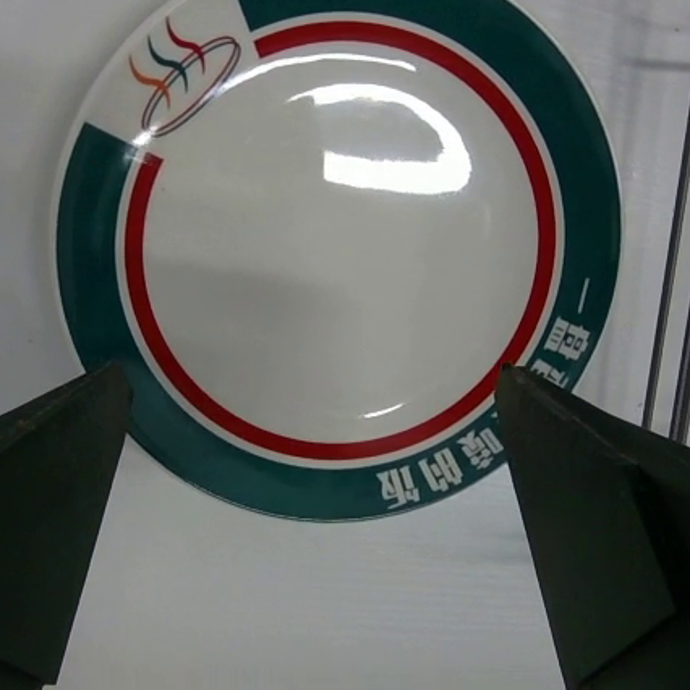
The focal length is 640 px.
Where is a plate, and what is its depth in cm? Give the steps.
Pixel: (337, 200)
Endpoints: (54, 234), (619, 234)
Apparent span = 619 - 54 = 565 px
Actual span: about 19.9 cm
Distance from the camera = focal length * actual span / apparent span = 640 * 19.9 / 565 = 22.5 cm
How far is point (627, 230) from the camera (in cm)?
25.1
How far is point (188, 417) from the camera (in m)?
0.229
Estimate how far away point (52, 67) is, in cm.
20.2
